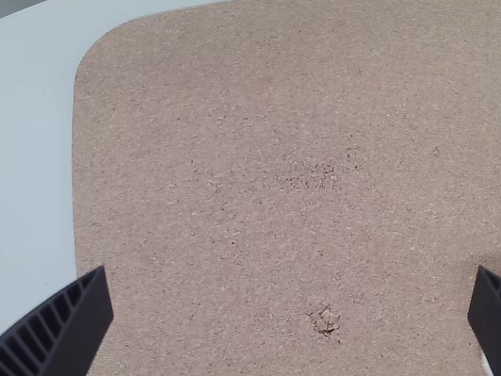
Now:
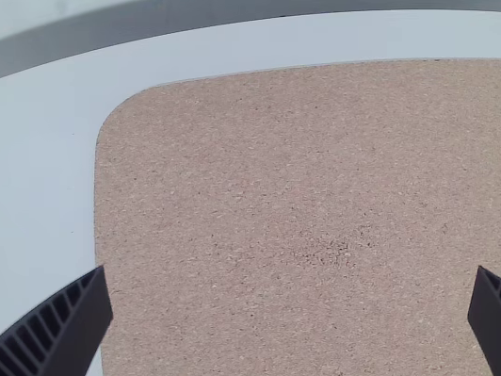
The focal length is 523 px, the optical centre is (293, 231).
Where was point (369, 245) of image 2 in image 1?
[356, 168]
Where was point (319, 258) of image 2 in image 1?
[304, 182]
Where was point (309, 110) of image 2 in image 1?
[292, 34]
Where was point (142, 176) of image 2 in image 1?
[121, 106]
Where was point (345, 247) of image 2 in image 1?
[330, 170]
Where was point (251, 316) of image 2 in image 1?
[233, 244]
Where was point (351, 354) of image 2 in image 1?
[339, 284]
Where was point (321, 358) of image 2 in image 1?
[307, 288]
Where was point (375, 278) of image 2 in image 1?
[363, 202]
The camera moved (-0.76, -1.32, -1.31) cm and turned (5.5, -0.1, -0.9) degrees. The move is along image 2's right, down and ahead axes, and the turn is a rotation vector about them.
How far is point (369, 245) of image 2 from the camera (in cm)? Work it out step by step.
Match in image 1: (356, 168)
Lens distortion: small
Corrected for the turn = (356, 168) rotated by (-5.5, 0.1, 0.9) degrees = (357, 219)
Parallax in y = 219 − 245 = -26 px
Pixels from centre = 219 − 231 = -12 px
Depth = (focal length × move down − pixels from centre × move ahead) / parallax = (523 × (-1.32) − (-12) × (-1.31)) / (-26) = (-690.36 − 15.72) / (-26) = -706.08 / (-26) = 27.2 cm
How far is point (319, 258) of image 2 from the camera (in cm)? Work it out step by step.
Match in image 1: (304, 182)
Lens distortion: small
Corrected for the turn = (304, 182) rotated by (-5.5, 0.1, 0.9) degrees = (305, 233)
Parallax in y = 233 − 258 = -25 px
Pixels from centre = 233 − 231 = 2 px
Depth = (focal length × move down − pixels from centre × move ahead) / parallax = (523 × (-1.32) − 2 × (-1.31)) / (-25) = (-690.36 − (-2.62)) / (-25) = -687.74 / (-25) = 27.5 cm
